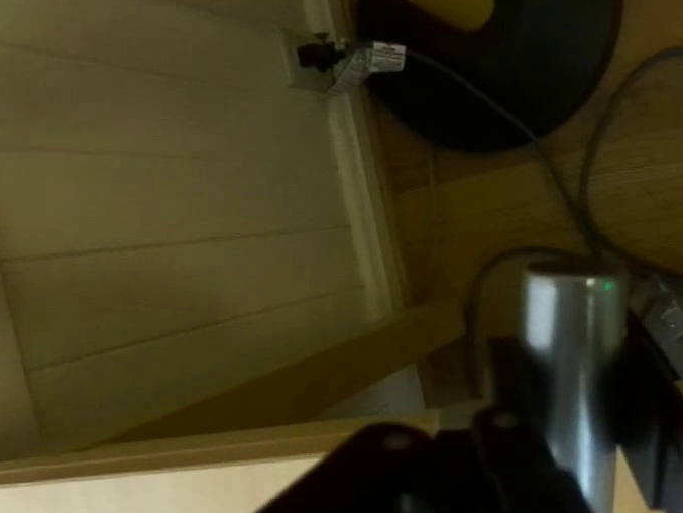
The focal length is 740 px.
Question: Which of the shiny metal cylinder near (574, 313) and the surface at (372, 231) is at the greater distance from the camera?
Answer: The surface at (372, 231)

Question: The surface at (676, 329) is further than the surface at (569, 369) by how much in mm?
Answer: 710 mm

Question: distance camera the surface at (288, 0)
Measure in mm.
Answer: 987 mm

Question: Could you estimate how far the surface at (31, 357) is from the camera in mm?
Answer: 557 mm

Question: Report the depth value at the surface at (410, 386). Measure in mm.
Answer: 968 mm

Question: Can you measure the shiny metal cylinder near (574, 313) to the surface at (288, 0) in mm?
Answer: 919 mm

